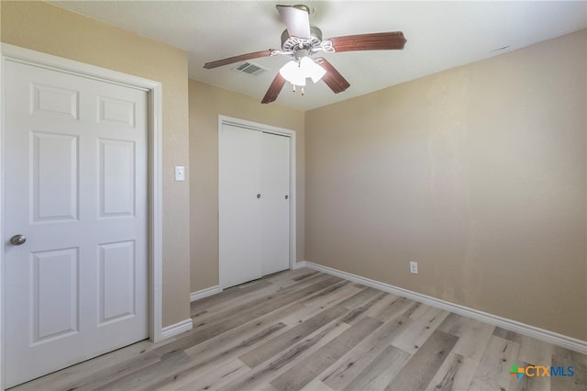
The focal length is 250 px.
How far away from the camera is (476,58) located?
2213 millimetres

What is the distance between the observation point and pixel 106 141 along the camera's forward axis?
182 cm

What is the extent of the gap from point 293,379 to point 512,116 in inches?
103

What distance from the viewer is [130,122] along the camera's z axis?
1.92 metres

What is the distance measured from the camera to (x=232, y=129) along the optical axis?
308 centimetres

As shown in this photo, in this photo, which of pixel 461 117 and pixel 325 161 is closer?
pixel 461 117

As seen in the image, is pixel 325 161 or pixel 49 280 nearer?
pixel 49 280

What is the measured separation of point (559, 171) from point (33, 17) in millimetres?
3695

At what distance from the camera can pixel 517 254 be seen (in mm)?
2107

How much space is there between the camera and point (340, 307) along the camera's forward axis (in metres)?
2.57

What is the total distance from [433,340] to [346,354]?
73 centimetres

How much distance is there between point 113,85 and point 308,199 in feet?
8.66

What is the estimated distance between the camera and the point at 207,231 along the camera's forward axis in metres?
2.84

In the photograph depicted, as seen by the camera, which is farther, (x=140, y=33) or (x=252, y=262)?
(x=252, y=262)

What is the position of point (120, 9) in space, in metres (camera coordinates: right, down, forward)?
(-1.10, -1.19, 1.62)

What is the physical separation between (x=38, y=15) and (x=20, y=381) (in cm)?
222

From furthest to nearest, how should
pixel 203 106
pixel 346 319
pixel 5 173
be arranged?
pixel 203 106 > pixel 346 319 > pixel 5 173

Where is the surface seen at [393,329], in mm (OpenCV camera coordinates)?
(855, 1144, 2164)

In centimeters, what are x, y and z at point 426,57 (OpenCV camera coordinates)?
(115, -120, 220)

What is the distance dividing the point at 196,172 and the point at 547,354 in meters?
3.32

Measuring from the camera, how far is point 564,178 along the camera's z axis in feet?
6.23

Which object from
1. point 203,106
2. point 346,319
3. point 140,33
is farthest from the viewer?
point 203,106

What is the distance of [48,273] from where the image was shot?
1.63 meters
